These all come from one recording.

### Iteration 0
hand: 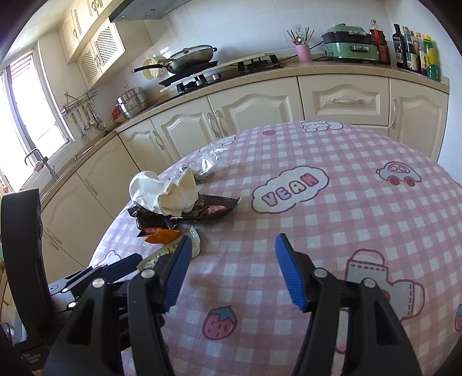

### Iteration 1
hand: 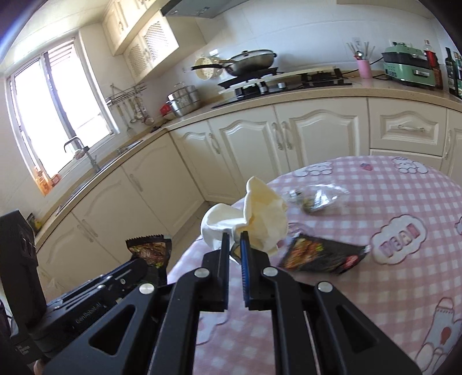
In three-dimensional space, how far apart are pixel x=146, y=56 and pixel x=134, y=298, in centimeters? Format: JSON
{"answer_cm": 175}
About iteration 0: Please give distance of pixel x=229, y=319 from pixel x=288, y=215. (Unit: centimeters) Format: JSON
{"answer_cm": 11}
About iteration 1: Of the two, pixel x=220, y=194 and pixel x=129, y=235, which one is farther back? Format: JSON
{"answer": "pixel x=220, y=194"}
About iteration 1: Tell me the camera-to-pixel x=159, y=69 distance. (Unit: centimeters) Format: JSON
{"answer_cm": 126}
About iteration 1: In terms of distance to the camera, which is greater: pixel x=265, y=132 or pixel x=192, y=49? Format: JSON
{"answer": "pixel x=192, y=49"}
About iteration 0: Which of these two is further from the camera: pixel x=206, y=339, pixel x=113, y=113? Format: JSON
{"answer": "pixel x=113, y=113"}
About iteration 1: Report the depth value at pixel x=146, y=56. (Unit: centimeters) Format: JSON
{"answer_cm": 107}
